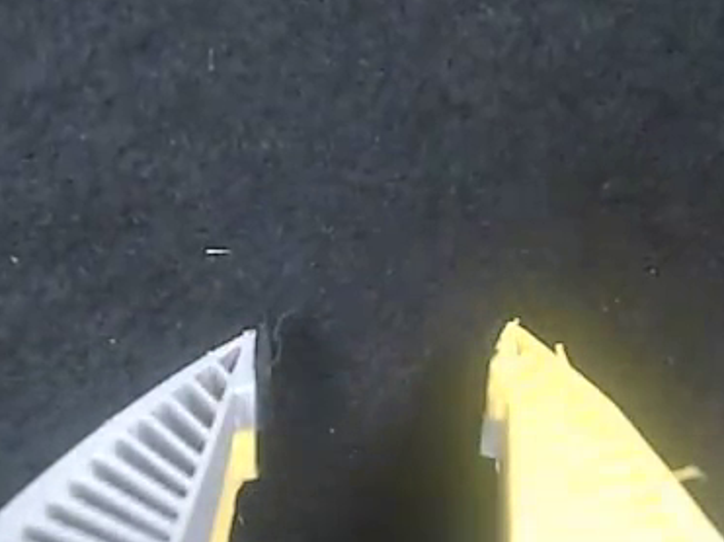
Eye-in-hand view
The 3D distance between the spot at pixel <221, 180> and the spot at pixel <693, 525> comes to 74 millimeters.
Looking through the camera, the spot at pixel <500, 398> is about 114 millimeters away.
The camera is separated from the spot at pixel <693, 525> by 89 millimeters.
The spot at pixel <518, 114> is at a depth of 130 millimeters.
